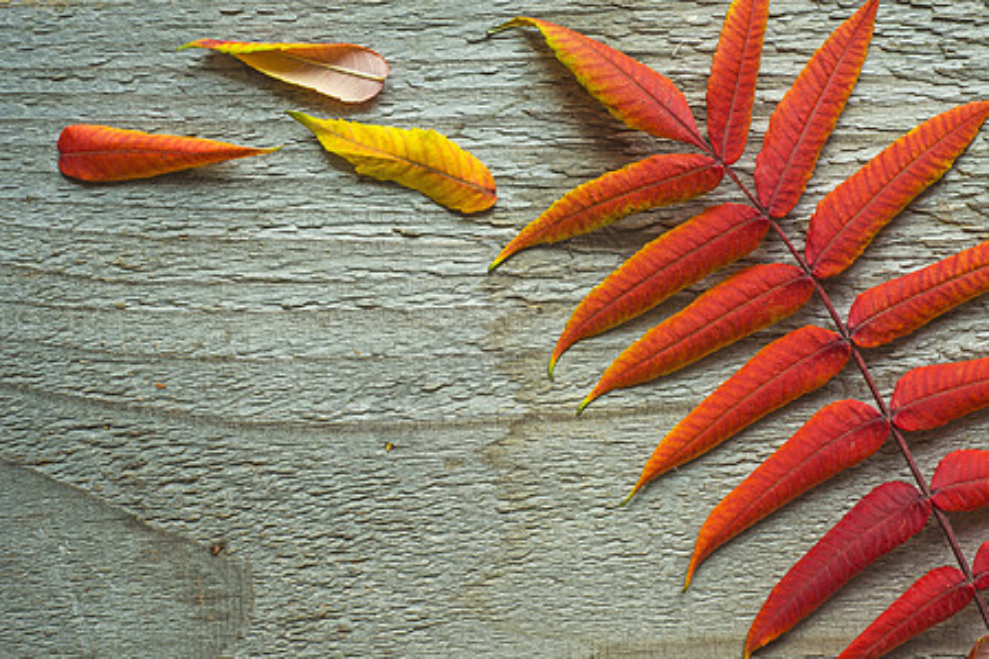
Question: How far back from the lens is the yellow leaf at (x=409, y=161)?
1) 17.2 cm
2) 50.5 cm
3) 10.0 cm
4) 29.5 cm
Answer: 4

Question: Find the distance between the red leaflet at (x=710, y=324) and the camera.
1) 28.6 cm
2) 47.5 cm
Answer: 1

Question: The surface at (x=546, y=367) — depth?
1) 131.9 cm
2) 63.2 cm
3) 30.3 cm
4) 14.5 cm
Answer: 3

Question: If I'm looking through this camera, how far away is the surface at (x=220, y=51)?
1) 30.6 cm
2) 51.8 cm
3) 87.8 cm
4) 18.1 cm
Answer: 1

Question: Tell me the distance from the camera to the surface at (x=148, y=42).
1) 6.7 cm
2) 30.6 cm
3) 3.1 cm
4) 14.3 cm
Answer: 2

Question: Tell me if the surface at (x=889, y=407) is nearer to the camera than 70 cm.
1) No
2) Yes
Answer: 2

